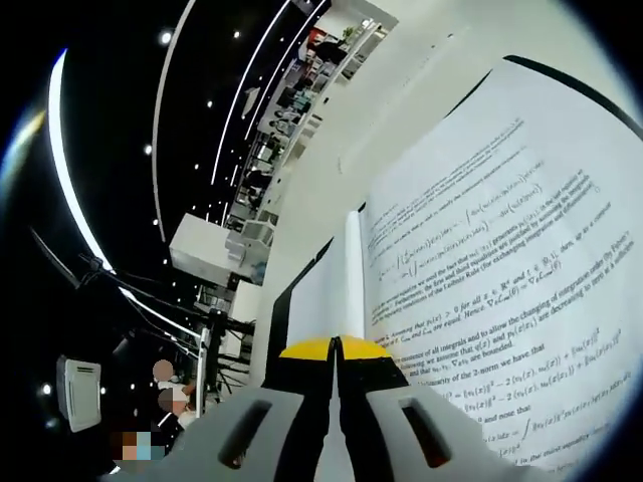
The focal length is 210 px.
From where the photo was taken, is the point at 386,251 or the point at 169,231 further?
the point at 169,231

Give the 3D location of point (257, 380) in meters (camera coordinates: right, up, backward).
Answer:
(-0.147, -0.273, -0.350)

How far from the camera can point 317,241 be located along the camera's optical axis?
0.289m

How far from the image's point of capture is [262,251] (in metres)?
3.453

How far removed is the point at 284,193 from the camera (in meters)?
2.498

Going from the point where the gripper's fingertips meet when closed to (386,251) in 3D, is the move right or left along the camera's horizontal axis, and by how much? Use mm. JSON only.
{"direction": "right", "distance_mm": 31}

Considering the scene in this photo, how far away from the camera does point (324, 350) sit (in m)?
0.090

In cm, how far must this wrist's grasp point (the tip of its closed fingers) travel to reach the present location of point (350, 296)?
3.2

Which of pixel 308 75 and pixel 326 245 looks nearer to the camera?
pixel 326 245

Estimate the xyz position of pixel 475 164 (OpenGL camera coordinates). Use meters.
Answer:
(0.075, 0.042, -0.084)

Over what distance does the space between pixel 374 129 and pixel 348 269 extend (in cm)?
20.3

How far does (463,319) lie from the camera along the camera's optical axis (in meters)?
0.068

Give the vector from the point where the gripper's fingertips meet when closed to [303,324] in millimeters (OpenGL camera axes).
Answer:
(-34, -28, -102)

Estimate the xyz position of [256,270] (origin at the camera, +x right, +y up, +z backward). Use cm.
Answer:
(-141.4, -47.8, -389.5)

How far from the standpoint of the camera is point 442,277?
0.280 feet

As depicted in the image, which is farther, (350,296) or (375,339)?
(350,296)

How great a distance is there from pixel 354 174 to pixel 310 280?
143 mm

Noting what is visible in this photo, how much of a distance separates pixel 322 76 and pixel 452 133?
3570mm

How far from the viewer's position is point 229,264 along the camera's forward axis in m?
3.912

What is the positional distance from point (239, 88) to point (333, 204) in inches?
205.87

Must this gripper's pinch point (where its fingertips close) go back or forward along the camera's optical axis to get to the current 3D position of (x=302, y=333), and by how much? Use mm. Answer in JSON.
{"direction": "forward", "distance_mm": 97}

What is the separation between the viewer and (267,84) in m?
4.724

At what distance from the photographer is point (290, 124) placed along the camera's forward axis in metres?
4.954

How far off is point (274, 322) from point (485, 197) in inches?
14.25

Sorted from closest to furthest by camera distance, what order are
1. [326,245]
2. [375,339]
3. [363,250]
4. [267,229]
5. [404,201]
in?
1. [375,339]
2. [404,201]
3. [363,250]
4. [326,245]
5. [267,229]

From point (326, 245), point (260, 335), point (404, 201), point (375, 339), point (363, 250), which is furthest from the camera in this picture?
point (260, 335)

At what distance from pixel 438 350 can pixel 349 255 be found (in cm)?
10.0
